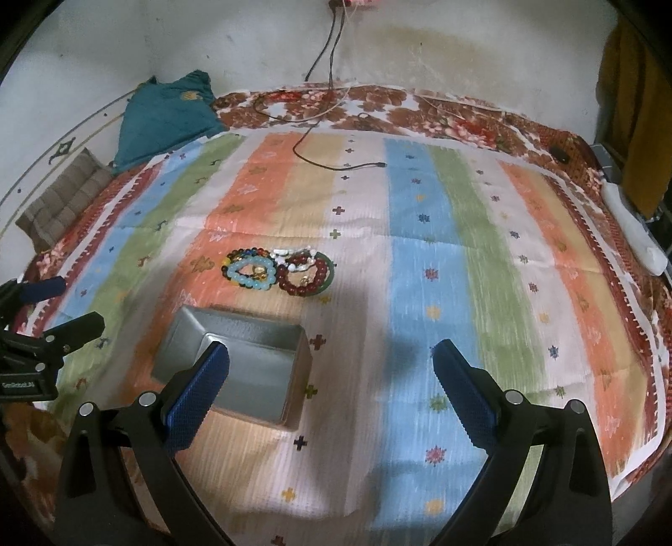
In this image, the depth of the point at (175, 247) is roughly 37 cm.
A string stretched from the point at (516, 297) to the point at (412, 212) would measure 22 cm.
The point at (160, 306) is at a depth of 30 cm.
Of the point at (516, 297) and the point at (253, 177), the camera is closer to the point at (516, 297).
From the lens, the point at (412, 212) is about 42 cm away.
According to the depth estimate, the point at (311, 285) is 32 cm from the camera.
